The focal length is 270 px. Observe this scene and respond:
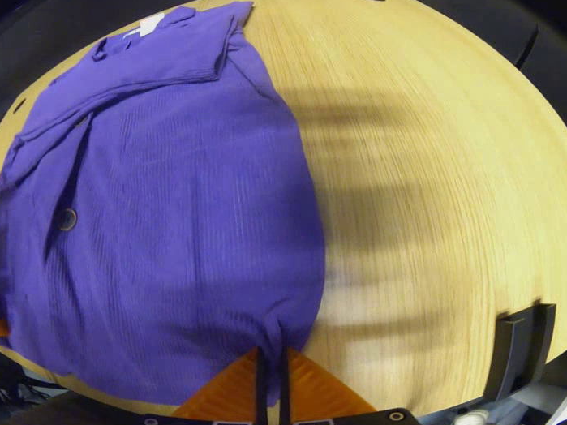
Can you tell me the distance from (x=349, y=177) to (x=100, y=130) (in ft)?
0.697

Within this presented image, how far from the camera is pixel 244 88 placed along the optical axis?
0.613 ft

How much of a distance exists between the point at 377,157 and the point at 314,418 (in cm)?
16.5

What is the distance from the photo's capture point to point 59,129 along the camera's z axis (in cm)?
18.2

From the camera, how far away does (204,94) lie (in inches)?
7.29

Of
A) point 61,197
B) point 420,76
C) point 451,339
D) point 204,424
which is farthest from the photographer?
point 420,76

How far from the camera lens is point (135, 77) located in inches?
7.90

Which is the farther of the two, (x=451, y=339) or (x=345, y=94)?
(x=345, y=94)

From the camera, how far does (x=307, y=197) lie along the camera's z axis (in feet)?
0.504

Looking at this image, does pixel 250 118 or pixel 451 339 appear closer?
pixel 451 339

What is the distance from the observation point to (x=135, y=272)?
0.455 feet

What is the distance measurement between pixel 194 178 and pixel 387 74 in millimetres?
194

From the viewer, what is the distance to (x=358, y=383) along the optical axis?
0.116m

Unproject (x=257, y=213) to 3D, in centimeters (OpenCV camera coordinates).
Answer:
(-1.5, 0.1, 14.8)

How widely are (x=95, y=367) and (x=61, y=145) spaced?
228 mm

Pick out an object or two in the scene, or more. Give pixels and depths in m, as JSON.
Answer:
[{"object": "tabletop", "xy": [457, 187], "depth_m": 0.148}, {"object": "garment", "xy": [165, 228], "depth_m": 0.148}]

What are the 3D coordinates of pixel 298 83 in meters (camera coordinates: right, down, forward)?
(0.015, -0.123, 0.193)

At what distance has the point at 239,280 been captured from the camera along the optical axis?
0.136 meters
